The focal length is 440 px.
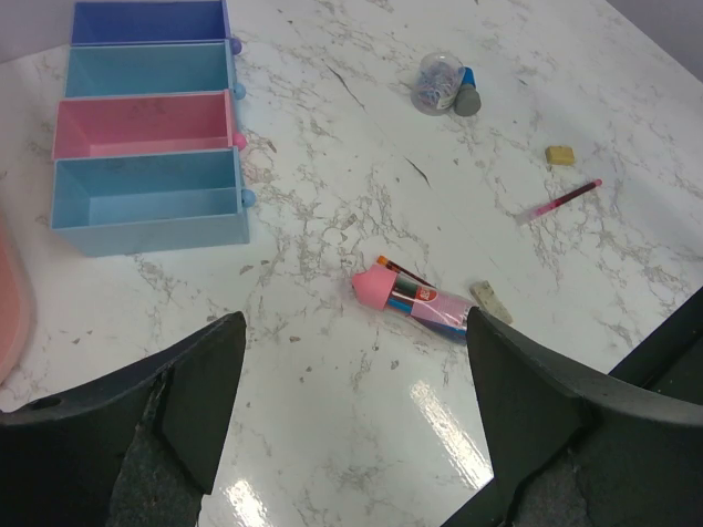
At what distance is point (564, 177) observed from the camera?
0.56 metres

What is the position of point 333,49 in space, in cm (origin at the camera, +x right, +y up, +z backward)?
(-2.5, 30.1, -60.8)

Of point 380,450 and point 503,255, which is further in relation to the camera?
point 503,255

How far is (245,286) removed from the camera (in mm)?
454

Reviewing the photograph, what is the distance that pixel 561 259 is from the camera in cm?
51.2

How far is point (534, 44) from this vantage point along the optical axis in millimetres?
662

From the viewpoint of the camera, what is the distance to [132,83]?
20.28 inches

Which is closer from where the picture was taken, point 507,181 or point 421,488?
point 421,488

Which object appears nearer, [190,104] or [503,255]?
[190,104]

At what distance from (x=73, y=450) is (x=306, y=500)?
0.37 meters

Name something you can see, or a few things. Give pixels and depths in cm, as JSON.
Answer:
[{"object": "pink-capped tube", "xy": [412, 301], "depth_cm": 42.5}]

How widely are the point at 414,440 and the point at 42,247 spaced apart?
42.2 cm

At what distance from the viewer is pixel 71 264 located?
44.2cm

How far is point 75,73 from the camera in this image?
0.47m

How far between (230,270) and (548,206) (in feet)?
1.26

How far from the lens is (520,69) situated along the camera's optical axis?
25.05 inches

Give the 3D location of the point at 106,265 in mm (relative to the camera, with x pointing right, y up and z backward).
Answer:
(-251, -2, -446)

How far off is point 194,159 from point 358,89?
25.7cm
